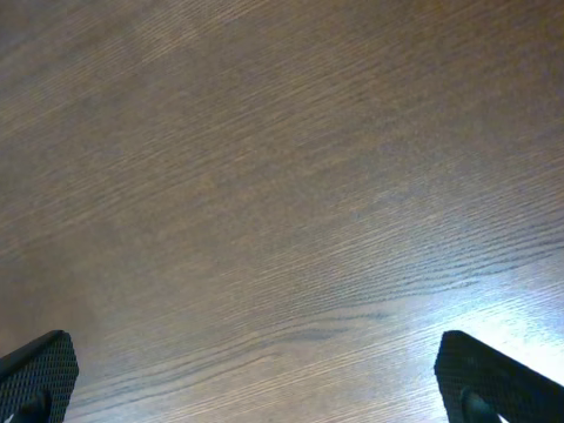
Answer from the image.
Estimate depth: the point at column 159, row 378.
33.9 cm.
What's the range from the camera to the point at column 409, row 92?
30.9 cm.
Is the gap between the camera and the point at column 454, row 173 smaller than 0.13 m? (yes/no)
No.
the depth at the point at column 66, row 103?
32.1 cm.
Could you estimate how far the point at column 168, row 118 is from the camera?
31.8 cm.
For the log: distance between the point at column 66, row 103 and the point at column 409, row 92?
29.1 cm.
